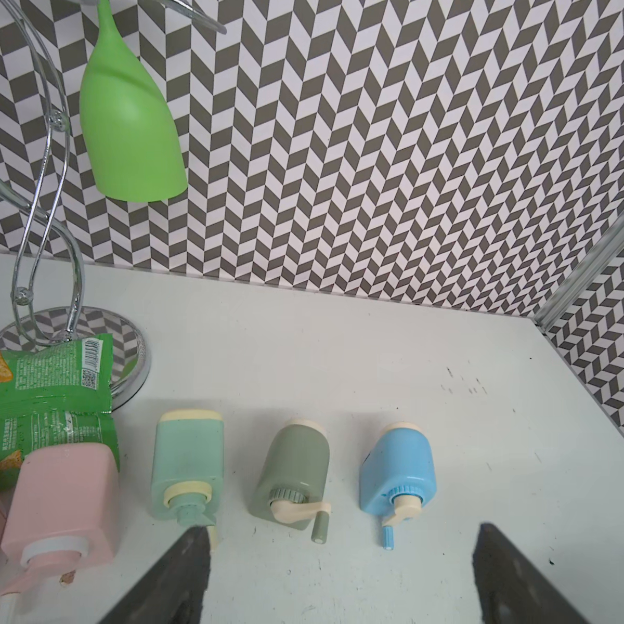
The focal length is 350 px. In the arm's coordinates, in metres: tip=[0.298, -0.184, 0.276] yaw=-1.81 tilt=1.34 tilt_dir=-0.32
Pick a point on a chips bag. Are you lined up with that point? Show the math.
Chips bag: pixel (11, 389)
Spot straight below the gripper: below the picture
Error right in the picture ≈ -0.209 m
Error up in the picture ≈ 0.152 m
Picture right, in the arm's axes = (cos(yaw), sin(yaw)) = (cos(-1.81), sin(-1.81)) = (-0.237, -0.972)
Picture up, in the arm's axes = (-sin(yaw), cos(yaw)) = (0.972, -0.237)
Move = error right × picture right + error up × picture up = -0.209 × (-0.237, -0.972) + 0.152 × (0.972, -0.237) = (0.197, 0.167) m
Target = tip + move = (0.298, -0.184) + (0.197, 0.167) = (0.495, -0.017) m
Distance to move = √(0.197² + 0.167²) = 0.258 m
Lined up (within 0.02 m)? 0.258 ≥ 0.02, so no
